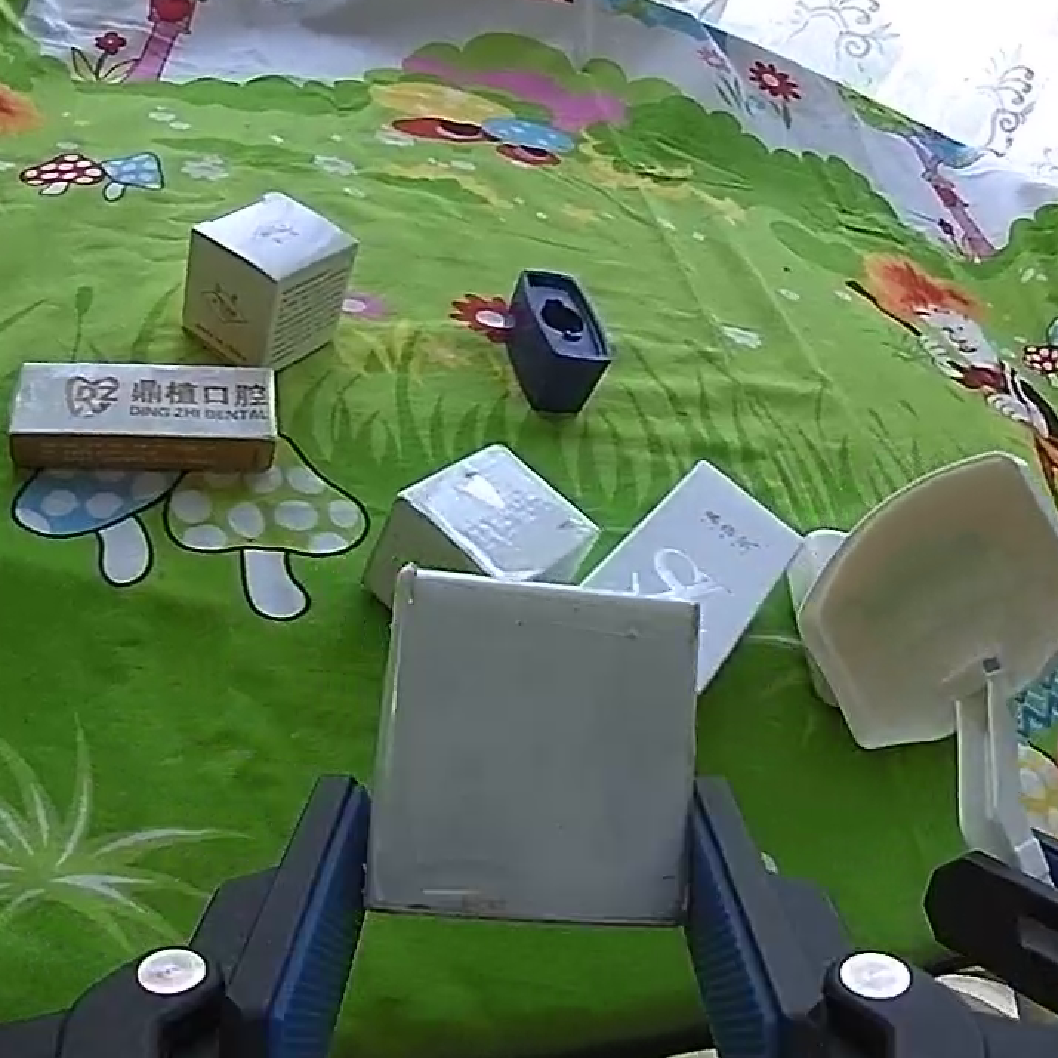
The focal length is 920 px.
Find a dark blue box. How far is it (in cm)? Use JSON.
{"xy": [561, 354], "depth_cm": 30.9}
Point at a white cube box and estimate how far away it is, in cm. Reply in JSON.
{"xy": [265, 268], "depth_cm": 26.1}
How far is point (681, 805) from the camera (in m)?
0.111
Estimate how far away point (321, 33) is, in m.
0.492
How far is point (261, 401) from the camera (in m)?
0.261
